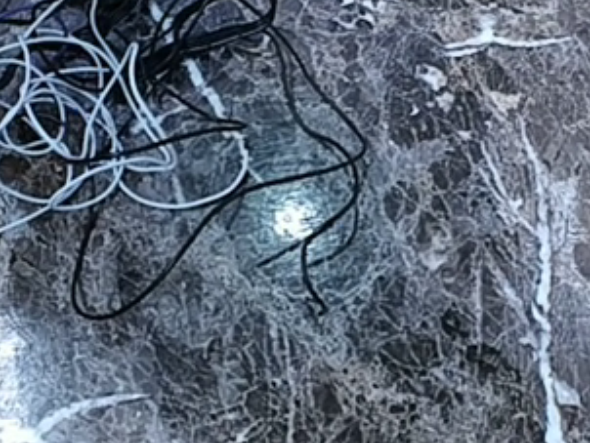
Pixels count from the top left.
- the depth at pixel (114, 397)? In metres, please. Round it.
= 0.24
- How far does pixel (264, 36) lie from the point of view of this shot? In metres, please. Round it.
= 0.32
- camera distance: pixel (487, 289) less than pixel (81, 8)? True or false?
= True.
